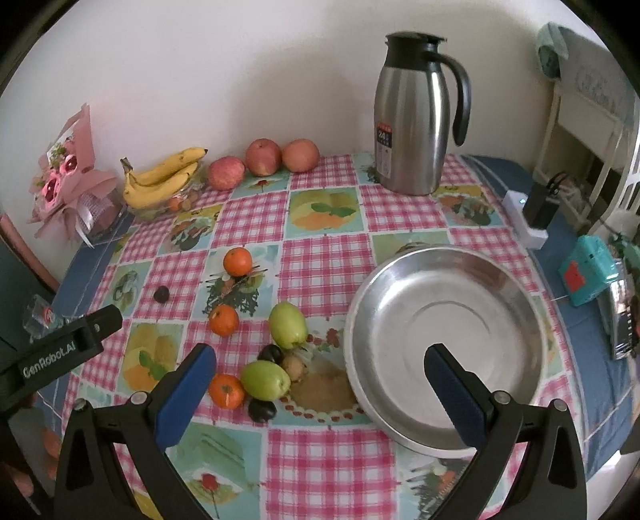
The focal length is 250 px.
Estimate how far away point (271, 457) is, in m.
0.19
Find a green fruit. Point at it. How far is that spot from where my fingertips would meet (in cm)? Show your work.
Where the fingertips would meet: at (321, 342), depth ≈ 12.9 cm
Green fruit: at (287, 325), depth ≈ 23.8 cm
Ahead = object depth − fingertip depth = 23.8 − 12.9 = 10.9 cm
Right of the fingertips ≈ -3.2 cm
Down from the fingertips ≈ 1.3 cm
Total distance = √(ahead² + right² + down²) = √(10.9² + (-3.2)² + 1.3²) = 11.4 cm
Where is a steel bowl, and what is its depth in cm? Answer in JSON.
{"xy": [450, 295], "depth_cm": 26.8}
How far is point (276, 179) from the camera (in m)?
0.47
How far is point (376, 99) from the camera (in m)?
0.31
